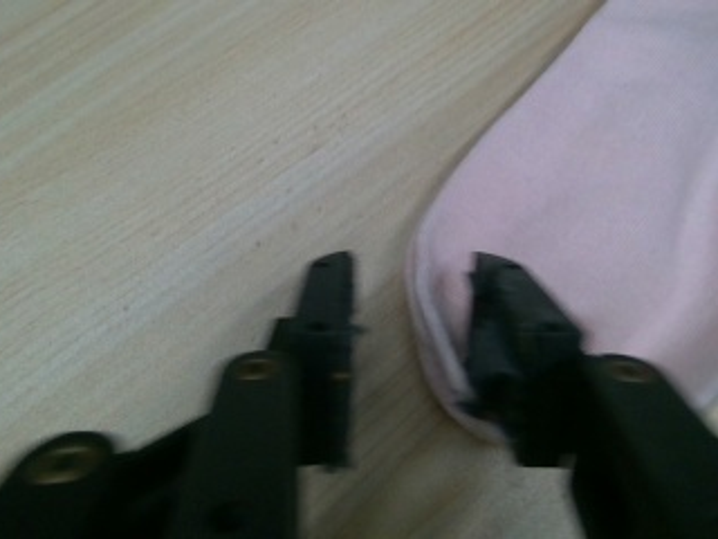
At what distance from the camera does pixel 375,470 appear? Answer: 10.8 cm
What's the camera depth reading for pixel 223,454? Answer: 5.8 cm
Give me the depth of pixel 685,61. Answer: 14.0 cm
Quick one: depth of pixel 580,376? Answer: 6.9 cm
What depth does the camera see pixel 164,59 at? Answer: 13.7 cm
What is the depth value of pixel 505,443? Answer: 11.0 cm
Find the distance between pixel 77,84 and the camera. Answer: 13.4 cm
